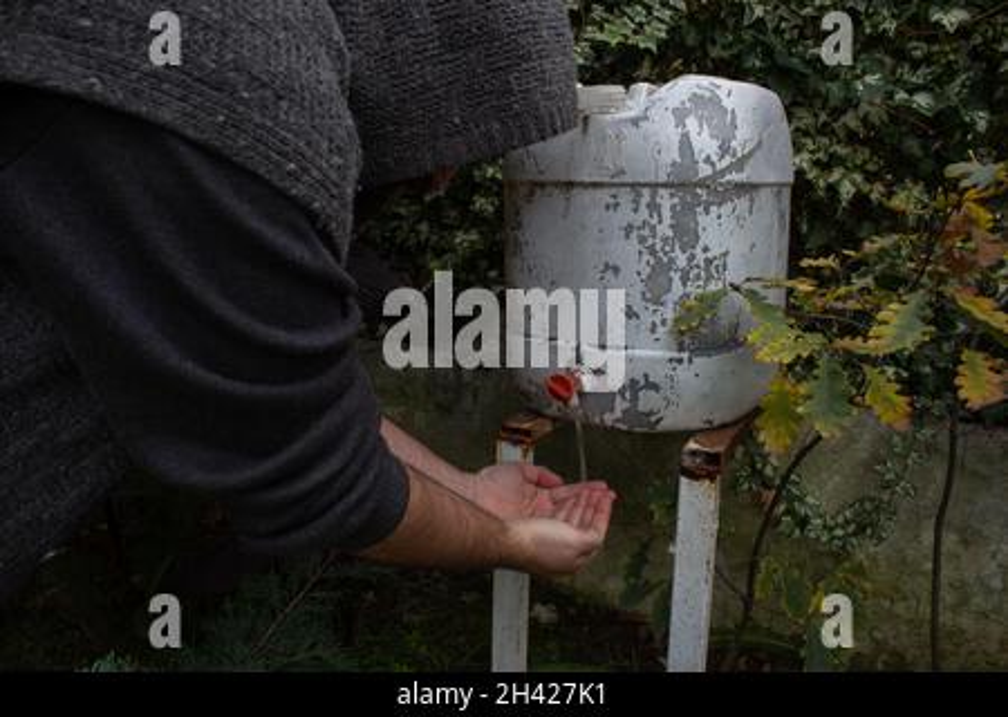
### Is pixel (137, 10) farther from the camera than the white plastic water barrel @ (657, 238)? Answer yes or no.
No

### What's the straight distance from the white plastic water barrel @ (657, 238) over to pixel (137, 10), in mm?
Around 666 mm.

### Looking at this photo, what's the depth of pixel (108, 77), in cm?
Maybe 110.3 cm.

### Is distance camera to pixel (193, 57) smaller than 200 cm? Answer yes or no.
Yes

